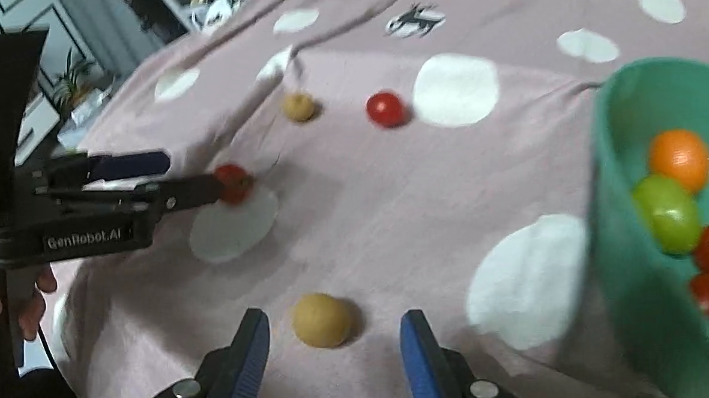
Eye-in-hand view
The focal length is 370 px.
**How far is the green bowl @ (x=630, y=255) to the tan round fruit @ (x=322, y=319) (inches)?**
5.2 inches

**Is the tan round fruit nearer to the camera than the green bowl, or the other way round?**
The green bowl

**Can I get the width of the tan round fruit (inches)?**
1.1 inches

